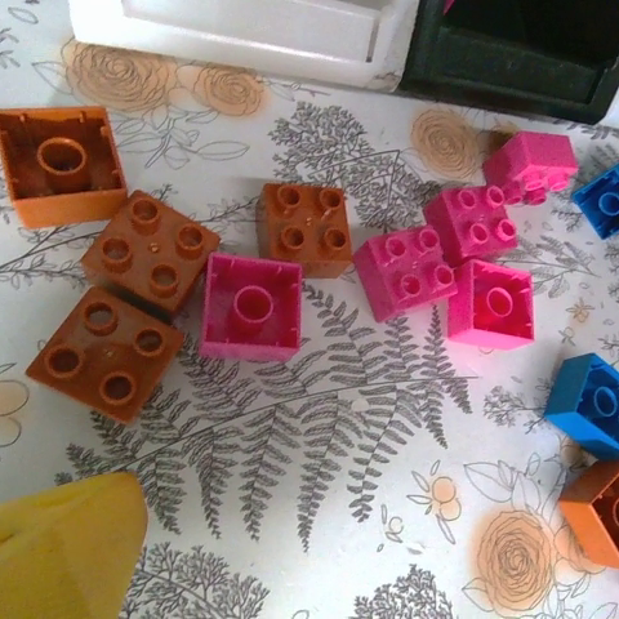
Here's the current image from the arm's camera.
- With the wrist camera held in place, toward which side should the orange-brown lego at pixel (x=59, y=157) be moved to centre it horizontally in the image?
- right
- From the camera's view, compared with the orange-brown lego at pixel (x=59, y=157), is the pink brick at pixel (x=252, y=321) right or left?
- right
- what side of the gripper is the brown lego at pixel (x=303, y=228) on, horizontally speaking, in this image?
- left
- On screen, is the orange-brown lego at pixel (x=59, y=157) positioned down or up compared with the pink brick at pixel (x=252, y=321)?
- up
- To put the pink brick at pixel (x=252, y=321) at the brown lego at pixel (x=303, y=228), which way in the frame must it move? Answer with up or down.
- up
